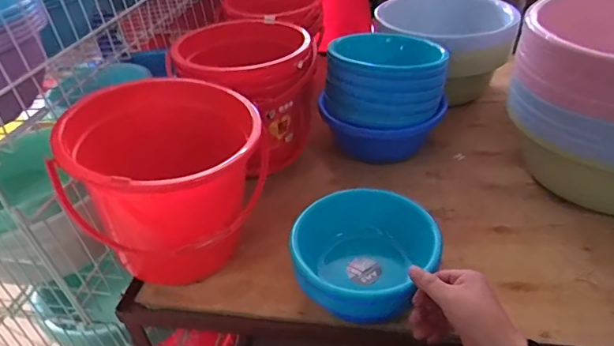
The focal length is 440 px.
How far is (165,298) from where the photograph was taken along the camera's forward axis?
66.4cm

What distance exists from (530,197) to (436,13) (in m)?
0.571

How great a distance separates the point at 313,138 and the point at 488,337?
2.151ft

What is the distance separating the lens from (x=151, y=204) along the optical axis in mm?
589

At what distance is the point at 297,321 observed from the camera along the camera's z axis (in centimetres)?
62.8

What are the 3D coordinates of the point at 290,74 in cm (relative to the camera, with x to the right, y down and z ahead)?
(-2.8, -16.9, 76.2)

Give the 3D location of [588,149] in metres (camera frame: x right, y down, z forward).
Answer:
(0.423, -0.035, 0.666)

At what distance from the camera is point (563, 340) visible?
56.5cm

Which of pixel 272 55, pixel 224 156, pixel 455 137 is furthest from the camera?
pixel 455 137

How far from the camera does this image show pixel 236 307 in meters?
0.645

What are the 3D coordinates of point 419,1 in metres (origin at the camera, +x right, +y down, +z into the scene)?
(0.289, -0.441, 1.140)

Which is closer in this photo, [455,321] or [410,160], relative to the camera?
[455,321]

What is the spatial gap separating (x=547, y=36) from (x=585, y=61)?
0.212ft

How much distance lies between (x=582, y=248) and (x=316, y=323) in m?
0.427

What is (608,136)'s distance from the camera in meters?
0.622

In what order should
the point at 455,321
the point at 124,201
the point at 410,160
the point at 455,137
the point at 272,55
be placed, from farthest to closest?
the point at 455,137, the point at 410,160, the point at 272,55, the point at 124,201, the point at 455,321

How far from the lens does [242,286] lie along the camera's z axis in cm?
66.1

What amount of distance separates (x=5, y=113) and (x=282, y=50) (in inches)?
17.69

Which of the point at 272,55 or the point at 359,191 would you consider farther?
the point at 272,55

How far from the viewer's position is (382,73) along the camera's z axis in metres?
0.769

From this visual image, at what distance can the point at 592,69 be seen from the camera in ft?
1.957

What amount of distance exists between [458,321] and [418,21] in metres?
0.906

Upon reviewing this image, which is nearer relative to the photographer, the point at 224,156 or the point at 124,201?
the point at 124,201
